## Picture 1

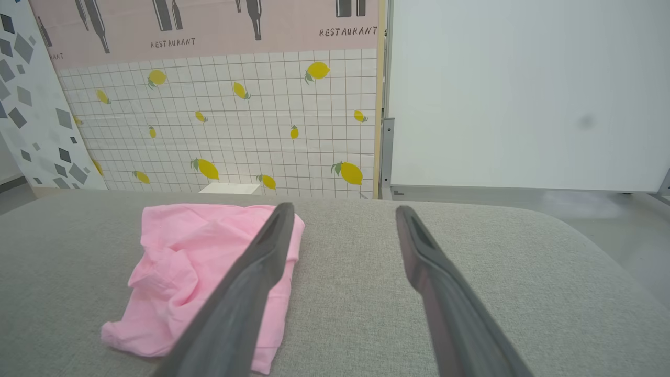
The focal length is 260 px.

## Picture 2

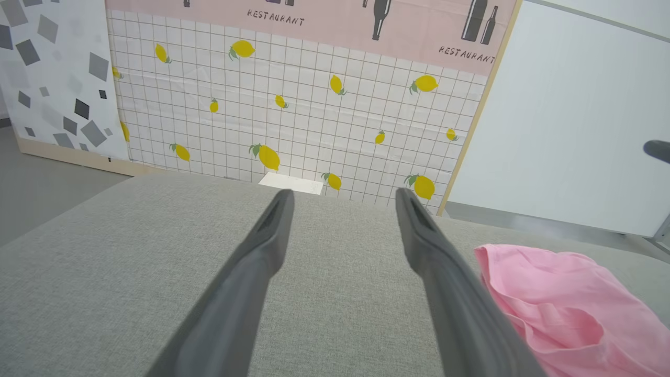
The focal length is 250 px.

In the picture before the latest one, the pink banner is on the left.
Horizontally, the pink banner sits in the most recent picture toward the right.
